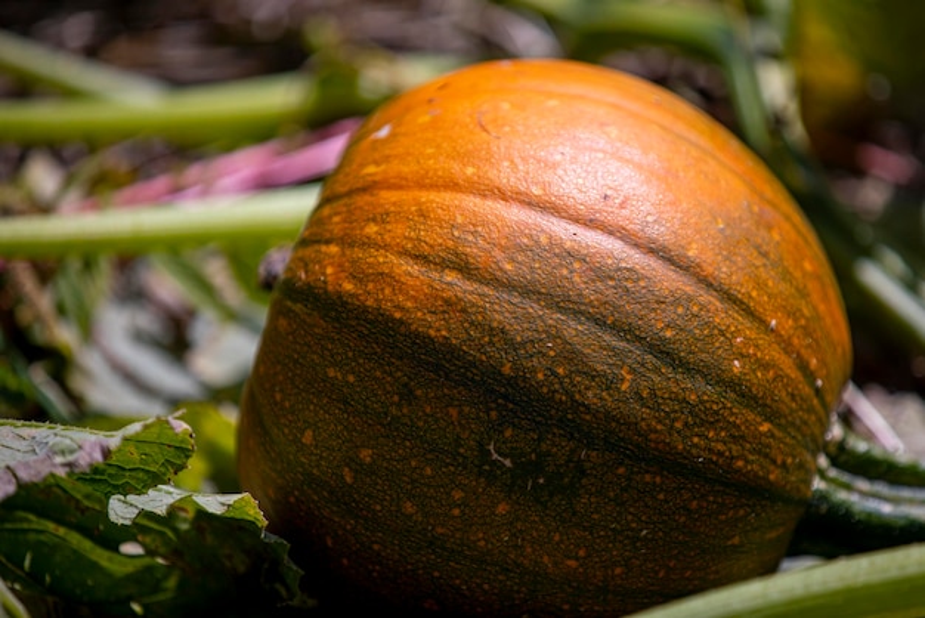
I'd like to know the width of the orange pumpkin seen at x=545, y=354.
8 inches
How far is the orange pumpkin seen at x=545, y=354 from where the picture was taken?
21 inches
